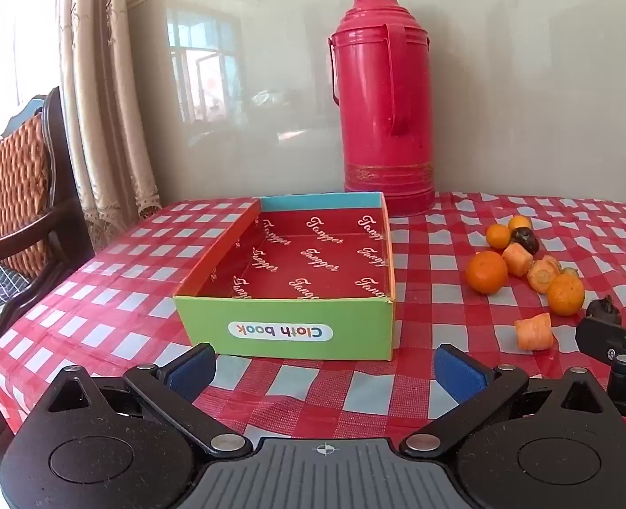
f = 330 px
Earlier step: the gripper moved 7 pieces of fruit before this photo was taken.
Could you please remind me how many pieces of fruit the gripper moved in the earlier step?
7 pieces of fruit
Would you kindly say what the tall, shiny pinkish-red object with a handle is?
It looks like a large thermos flask or jug.
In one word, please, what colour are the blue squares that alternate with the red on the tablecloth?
White
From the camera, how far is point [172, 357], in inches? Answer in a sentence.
That's 10.2 in.
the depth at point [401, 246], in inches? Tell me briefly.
15.7 in.
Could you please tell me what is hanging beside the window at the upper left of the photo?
It is a beige and brown curtain.
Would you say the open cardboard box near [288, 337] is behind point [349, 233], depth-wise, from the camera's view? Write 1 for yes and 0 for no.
0
